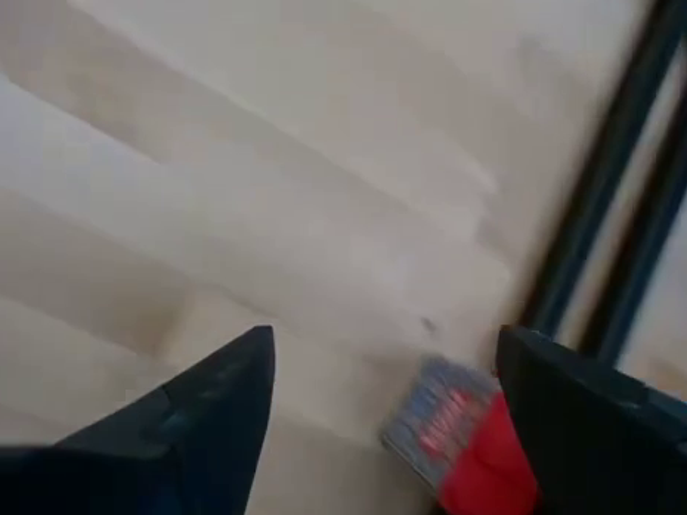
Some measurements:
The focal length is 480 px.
Prompt: Is the red boxy container at pixel column 460, row 441 to the gripper's left or to its right?
Response: Right

Prompt: Looking down the gripper's axis, how far ahead of the tips is the red boxy container at pixel column 460, row 441?
Response: 4 in

Prompt: quick one: wrist camera frame, up or down for the fingers to point at the red boxy container at pixel column 460, row 441
Response: Down

